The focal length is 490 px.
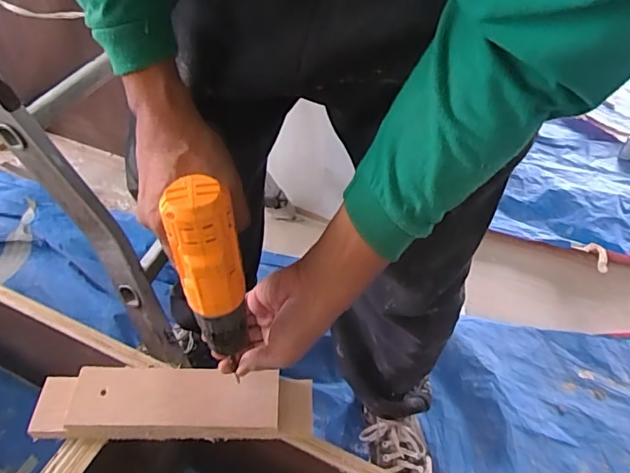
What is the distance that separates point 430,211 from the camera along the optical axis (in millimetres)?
378

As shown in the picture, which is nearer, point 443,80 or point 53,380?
point 443,80

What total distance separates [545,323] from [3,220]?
4.106ft

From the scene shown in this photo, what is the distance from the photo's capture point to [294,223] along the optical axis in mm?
1218

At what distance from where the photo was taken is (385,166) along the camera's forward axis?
38.1 centimetres

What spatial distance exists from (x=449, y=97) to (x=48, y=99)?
1.841 ft

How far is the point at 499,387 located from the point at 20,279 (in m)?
0.996

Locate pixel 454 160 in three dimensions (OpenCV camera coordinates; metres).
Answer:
(0.098, -0.054, 0.346)

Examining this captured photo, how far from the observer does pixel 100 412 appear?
1.704ft

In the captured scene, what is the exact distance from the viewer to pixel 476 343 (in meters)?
0.975

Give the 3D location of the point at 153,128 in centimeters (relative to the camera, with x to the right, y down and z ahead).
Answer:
(-13.0, -8.7, 39.8)

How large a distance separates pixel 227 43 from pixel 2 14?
93.1 cm

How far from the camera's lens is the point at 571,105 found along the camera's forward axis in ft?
1.032

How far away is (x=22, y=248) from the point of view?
3.583 feet

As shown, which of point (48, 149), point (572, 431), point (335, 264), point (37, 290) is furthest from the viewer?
point (37, 290)

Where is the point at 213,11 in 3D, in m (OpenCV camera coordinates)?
(-0.098, -0.218, 0.475)

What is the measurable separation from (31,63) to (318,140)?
72.3cm

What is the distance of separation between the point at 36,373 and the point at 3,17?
80.0 centimetres

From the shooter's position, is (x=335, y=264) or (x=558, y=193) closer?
(x=335, y=264)

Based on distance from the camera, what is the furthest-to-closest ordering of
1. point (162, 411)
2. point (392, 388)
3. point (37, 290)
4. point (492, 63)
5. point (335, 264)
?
point (37, 290)
point (392, 388)
point (162, 411)
point (335, 264)
point (492, 63)

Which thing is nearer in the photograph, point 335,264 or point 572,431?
point 335,264

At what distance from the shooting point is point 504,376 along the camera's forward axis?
0.938 meters

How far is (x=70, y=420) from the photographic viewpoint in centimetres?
51.0
